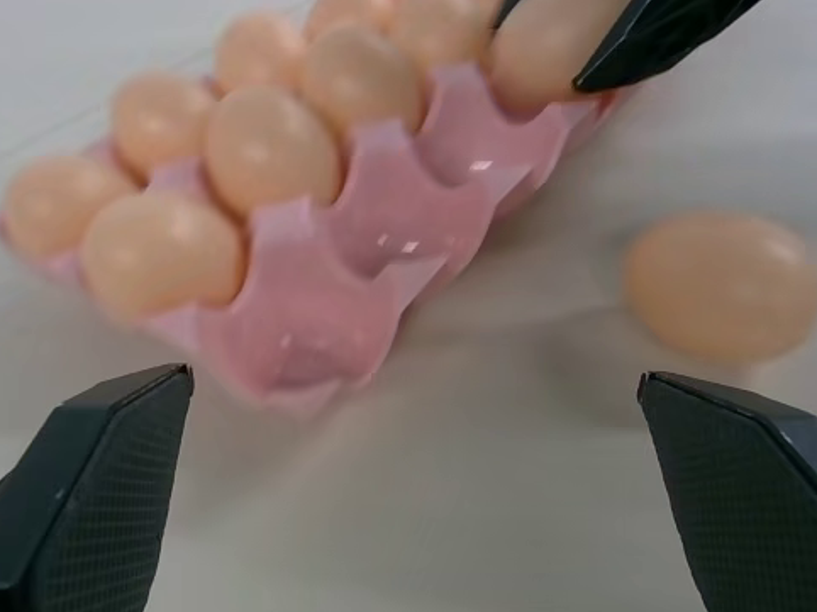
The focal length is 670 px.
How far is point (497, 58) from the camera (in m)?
0.214
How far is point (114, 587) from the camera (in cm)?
7.2
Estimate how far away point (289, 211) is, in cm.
17.4
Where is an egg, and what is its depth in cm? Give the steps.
Pixel: (56, 194)
Edges: (9, 243), (99, 163)
Apparent size = √((99 − 9)² + (243 − 163)²) = 120 px
Physical size ≈ 3.3 cm
Distance from the camera = focal length × physical size ÷ apparent size = 670 × 3.3 ÷ 120 = 18.4 cm
